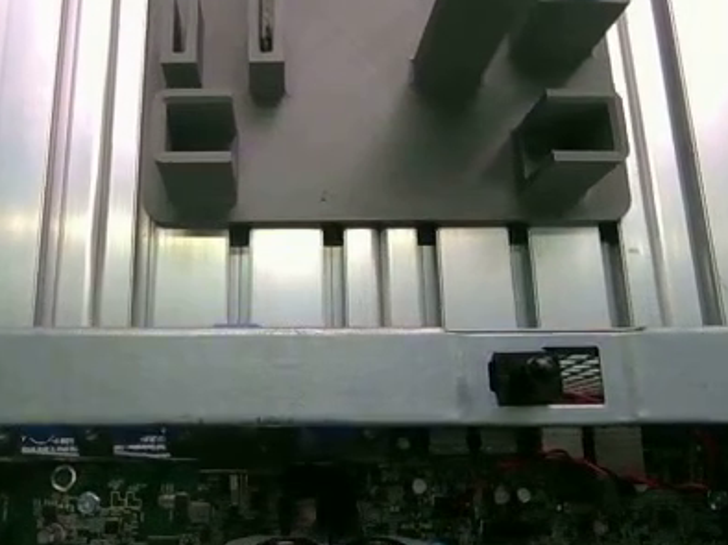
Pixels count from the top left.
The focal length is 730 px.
- At what distance from the camera does the surface at column 23, row 21 appear, in cm?
= 31.8
- Farther one, the surface at column 555, row 377 or the surface at column 636, row 76?
= surface at column 636, row 76
- Is the surface at column 350, row 71 located more distant from the camera compared to the surface at column 570, row 370? Return a boolean.
= True
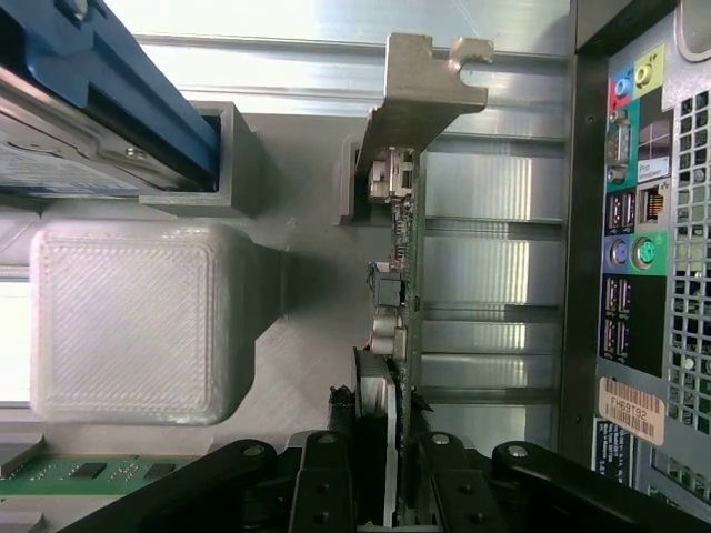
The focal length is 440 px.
- At what distance from the camera does the surface at column 199, row 140 appear, in cm?
= 14.4
- Farther one, the surface at column 339, row 294 or the surface at column 340, row 452?
= surface at column 339, row 294
- Is the surface at column 438, row 484 located more distant from the camera compared to the surface at column 292, row 81? Return a boolean.
= False
